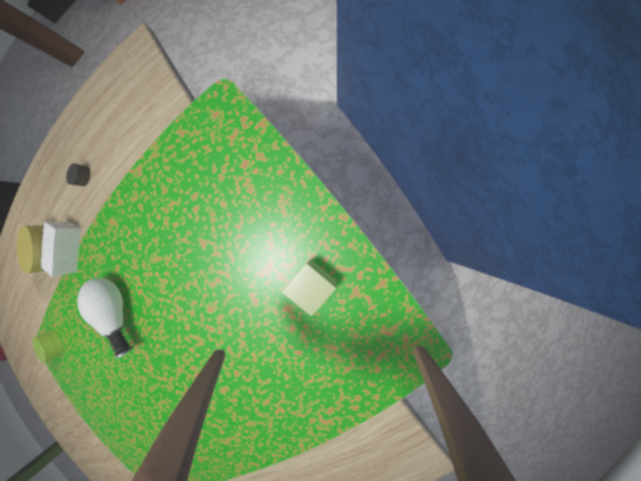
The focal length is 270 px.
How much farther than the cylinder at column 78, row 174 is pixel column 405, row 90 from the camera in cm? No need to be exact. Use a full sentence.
Seen from the camera, pixel column 405, row 90 lies further off than the cylinder at column 78, row 174 by about 25 centimeters.
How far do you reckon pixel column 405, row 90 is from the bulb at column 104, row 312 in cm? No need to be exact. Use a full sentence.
Going straight from pixel column 405, row 90 to the bulb at column 104, row 312 covers 59 centimeters.
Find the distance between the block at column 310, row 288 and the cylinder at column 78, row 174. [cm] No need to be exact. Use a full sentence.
From the block at column 310, row 288 to the cylinder at column 78, row 174 it is 28 centimeters.
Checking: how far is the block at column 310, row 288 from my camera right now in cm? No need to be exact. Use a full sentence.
From the viewpoint of this photo, the block at column 310, row 288 is 19 centimeters away.
